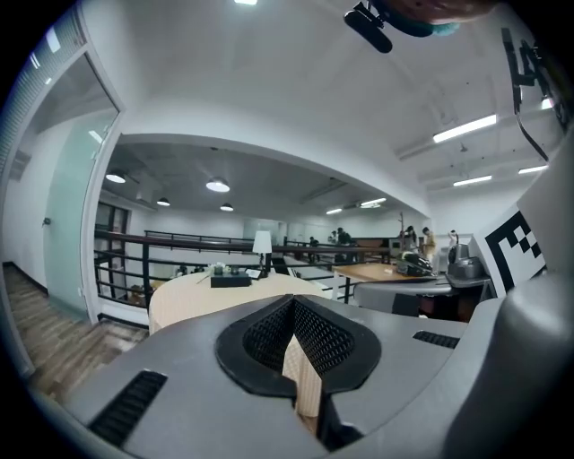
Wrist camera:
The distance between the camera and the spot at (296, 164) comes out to 179cm.
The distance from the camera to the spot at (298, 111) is 175cm.
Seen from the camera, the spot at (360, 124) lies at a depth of 224cm.
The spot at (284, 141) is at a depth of 157cm.
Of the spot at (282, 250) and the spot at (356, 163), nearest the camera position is the spot at (282, 250).
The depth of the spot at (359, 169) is 210cm.
